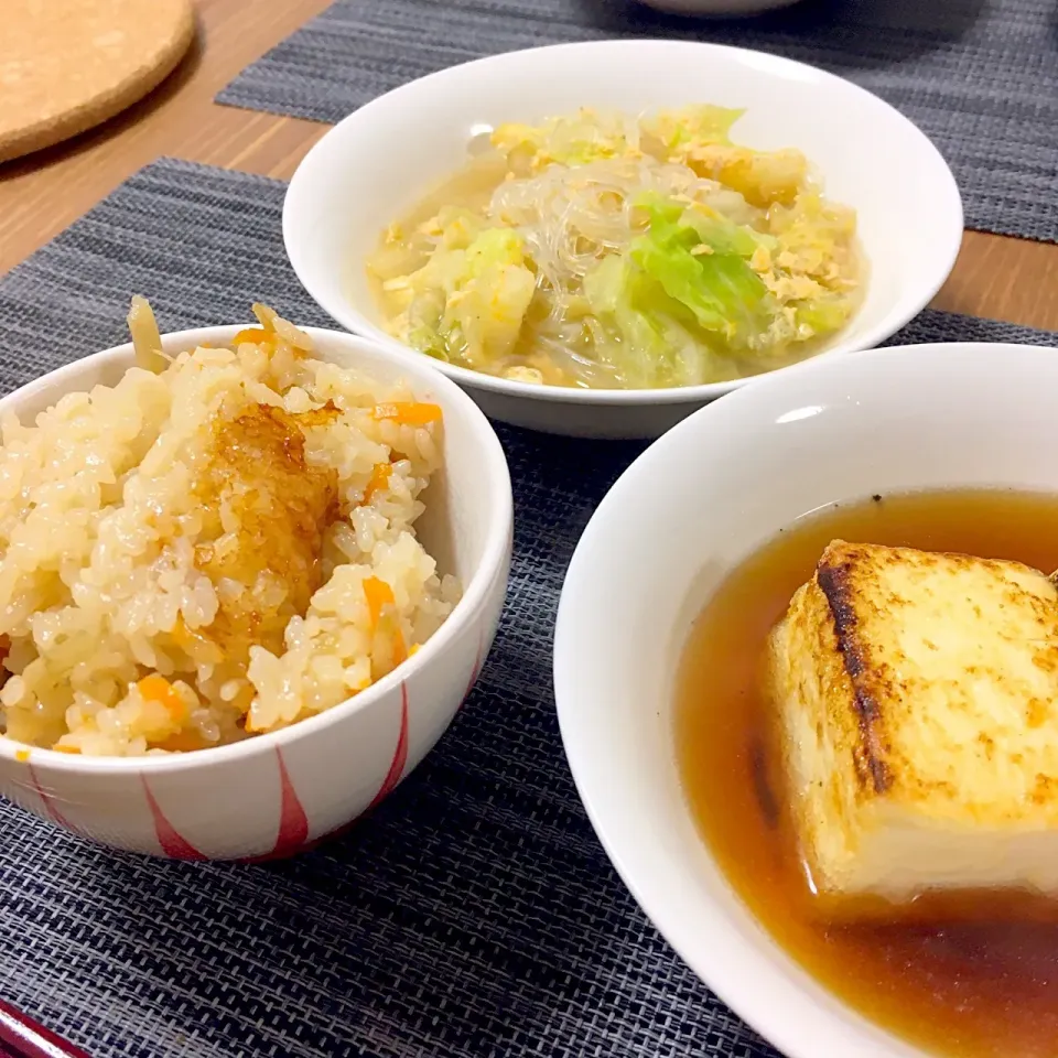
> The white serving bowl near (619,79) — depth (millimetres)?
407 millimetres
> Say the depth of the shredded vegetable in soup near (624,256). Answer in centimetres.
34.6 centimetres
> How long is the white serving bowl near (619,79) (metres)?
0.164 metres
